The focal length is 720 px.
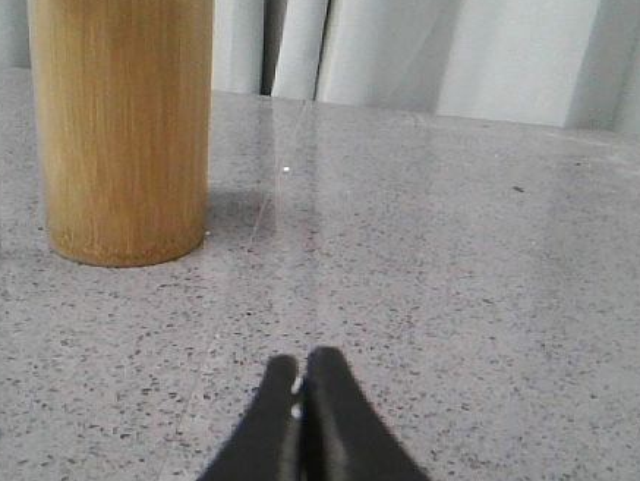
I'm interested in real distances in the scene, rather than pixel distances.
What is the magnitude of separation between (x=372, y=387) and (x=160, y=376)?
0.080m

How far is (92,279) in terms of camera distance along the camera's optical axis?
0.332 metres

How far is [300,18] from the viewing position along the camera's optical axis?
2.122ft

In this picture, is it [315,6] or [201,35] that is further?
[315,6]

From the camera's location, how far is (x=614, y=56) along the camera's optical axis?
0.662 m

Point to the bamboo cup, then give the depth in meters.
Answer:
(125, 119), 0.312 meters

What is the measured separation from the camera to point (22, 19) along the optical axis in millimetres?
683

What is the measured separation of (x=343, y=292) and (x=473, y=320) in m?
0.061

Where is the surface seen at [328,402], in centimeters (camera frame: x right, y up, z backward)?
(0.1, -2.1, -9.5)

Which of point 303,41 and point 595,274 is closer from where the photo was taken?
point 595,274

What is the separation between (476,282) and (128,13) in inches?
8.24

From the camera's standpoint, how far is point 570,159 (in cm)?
57.9

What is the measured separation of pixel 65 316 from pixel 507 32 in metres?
0.502

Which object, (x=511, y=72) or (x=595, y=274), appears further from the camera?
(x=511, y=72)

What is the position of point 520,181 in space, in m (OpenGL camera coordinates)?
(0.144, 0.043, -0.520)

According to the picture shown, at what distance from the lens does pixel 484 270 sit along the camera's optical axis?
1.252 ft

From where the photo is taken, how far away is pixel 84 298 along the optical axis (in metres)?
0.315

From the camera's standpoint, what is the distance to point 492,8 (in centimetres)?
65.4
